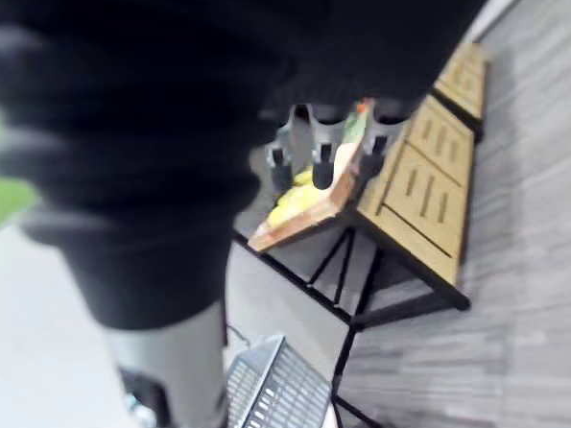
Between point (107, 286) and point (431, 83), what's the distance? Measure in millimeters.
My estimate is 100 millimeters.
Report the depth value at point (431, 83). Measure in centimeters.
The depth is 8.7 centimeters.
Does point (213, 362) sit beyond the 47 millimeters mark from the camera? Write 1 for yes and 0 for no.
1
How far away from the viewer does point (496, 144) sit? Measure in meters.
Estimated at 1.273 meters.
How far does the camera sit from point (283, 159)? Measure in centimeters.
I'd estimate 17.9 centimeters.
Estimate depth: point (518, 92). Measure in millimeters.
It's 1336 millimeters away.
